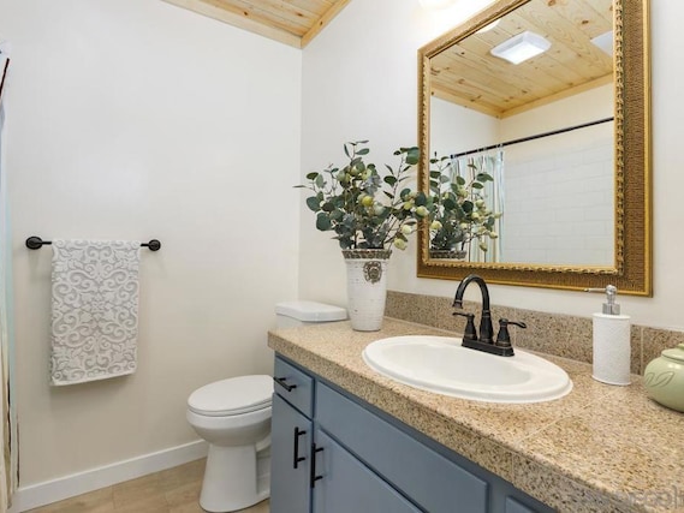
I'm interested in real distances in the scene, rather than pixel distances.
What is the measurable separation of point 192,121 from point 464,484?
2.00m

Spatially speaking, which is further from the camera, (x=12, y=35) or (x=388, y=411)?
(x=12, y=35)

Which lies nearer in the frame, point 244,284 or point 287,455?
point 287,455

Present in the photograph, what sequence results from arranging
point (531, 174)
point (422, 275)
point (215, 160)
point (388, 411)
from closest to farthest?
point (388, 411) < point (531, 174) < point (422, 275) < point (215, 160)

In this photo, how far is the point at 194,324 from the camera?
1.95 meters

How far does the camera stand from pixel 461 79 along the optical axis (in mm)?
1344

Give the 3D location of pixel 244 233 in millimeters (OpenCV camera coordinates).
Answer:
(-567, -133, 2106)

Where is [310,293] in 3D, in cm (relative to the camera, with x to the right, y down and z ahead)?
(-19, 22, 217)

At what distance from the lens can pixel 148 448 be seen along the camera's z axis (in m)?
1.83

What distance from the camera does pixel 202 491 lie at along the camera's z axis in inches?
63.5

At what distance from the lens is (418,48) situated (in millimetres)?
1495

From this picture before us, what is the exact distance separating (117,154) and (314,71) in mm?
1210

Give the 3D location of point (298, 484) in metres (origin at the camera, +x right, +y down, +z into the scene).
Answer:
(-0.13, 0.71, 1.12)

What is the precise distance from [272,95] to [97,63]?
89 centimetres

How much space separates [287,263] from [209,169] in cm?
71

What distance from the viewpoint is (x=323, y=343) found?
1.16 meters

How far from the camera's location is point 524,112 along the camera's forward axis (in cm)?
115

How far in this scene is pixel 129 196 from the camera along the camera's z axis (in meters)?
1.78

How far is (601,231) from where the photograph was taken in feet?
3.13

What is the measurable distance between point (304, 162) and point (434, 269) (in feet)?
4.02

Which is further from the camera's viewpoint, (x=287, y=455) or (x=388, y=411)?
(x=287, y=455)

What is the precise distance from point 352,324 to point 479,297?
460 mm

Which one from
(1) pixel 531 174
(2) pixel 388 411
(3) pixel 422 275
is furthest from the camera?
(3) pixel 422 275
